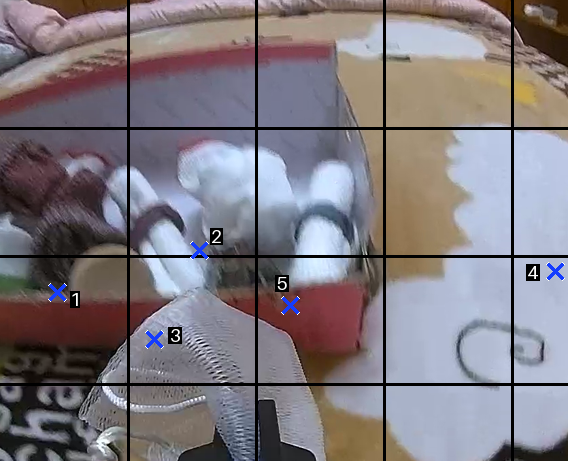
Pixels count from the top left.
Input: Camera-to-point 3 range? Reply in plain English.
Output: Point 3 is at a depth of 114 millimetres.
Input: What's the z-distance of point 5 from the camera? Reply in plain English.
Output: From the viewpoint of this photo, point 5 is 164 millimetres away.
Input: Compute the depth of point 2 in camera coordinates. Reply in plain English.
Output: The estimated depth of point 2 from the camera is 217 millimetres.
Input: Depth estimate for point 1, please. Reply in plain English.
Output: The depth of point 1 is 209 millimetres.
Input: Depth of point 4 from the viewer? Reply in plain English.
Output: The picture puts point 4 at a depth of 218 millimetres.
